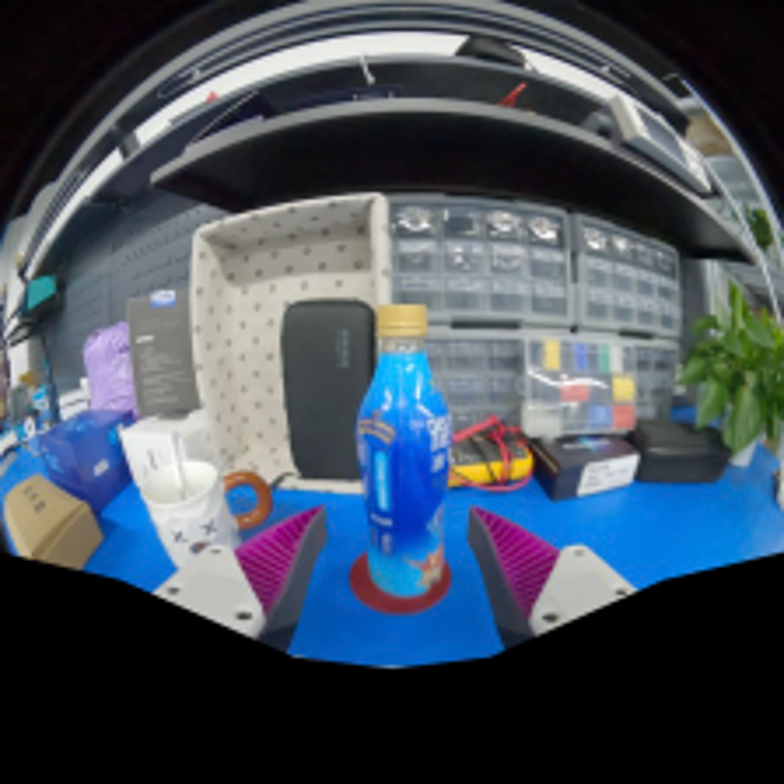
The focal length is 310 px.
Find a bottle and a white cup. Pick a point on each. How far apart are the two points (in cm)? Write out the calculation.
Bottle: at (404, 474), depth ≈ 17.4 cm
White cup: at (183, 467), depth ≈ 24.6 cm
Difference in the image plane ≈ 21.9 cm
Depth difference = 24.6 − 17.4 = 7.2 cm
Total distance = √(difference in the image plane² + depth difference²) = √(21.9² + 7.2²) = 23.1 cm
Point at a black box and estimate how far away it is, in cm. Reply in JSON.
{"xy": [327, 386], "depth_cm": 34.0}
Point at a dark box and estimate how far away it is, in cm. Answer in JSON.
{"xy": [582, 467], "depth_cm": 30.9}
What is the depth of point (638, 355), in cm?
40.6
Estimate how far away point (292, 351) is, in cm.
33.1
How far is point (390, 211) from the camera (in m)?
0.374
